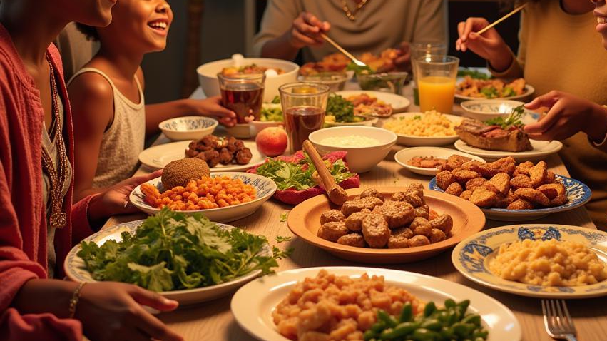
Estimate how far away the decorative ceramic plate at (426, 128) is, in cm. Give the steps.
Endpoints: (381, 123), (460, 123)
True size ≈ 19.9 cm
Apparent size = 460 − 381 = 79 px
Focal length ≈ 870 px
Depth = focal length × true size / apparent size = 870 × 19.9 / 79 = 219.2 cm
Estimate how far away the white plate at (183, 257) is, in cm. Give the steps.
Endpoints: (66, 274), (276, 261)
True size ≈ 30.9 cm
Apparent size = √((276 − 66)² + (274 − 261)²) = 210 px
Depth = focal length × true size / apparent size = 870 × 30.9 / 210 = 128.0 cm
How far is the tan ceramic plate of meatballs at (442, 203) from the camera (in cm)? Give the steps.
Endpoints: (290, 231), (485, 223)
True size ≈ 34.1 cm
Apparent size = √((485 − 290)² + (231 − 223)²) = 195 px
Depth = focal length × true size / apparent size = 870 × 34.1 / 195 = 152.1 cm
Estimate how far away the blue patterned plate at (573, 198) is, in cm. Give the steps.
Endpoints: (429, 189), (586, 185)
True size ≈ 29.7 cm
Apparent size = √((586 − 429)² + (189 − 185)²) = 157 px
Depth = focal length × true size / apparent size = 870 × 29.7 / 157 = 164.6 cm
